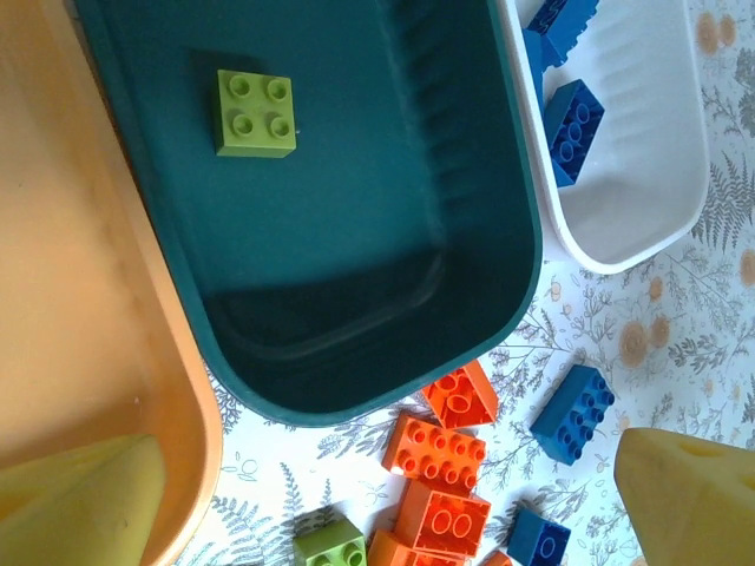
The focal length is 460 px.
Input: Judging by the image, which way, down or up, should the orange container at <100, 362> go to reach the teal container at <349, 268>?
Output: up
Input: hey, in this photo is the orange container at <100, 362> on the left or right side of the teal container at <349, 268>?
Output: left
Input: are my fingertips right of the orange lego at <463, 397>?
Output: nope
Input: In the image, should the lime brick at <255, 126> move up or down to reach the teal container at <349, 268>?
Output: down
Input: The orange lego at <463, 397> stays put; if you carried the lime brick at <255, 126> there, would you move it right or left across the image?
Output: right
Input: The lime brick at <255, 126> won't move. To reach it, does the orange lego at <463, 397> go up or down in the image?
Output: up
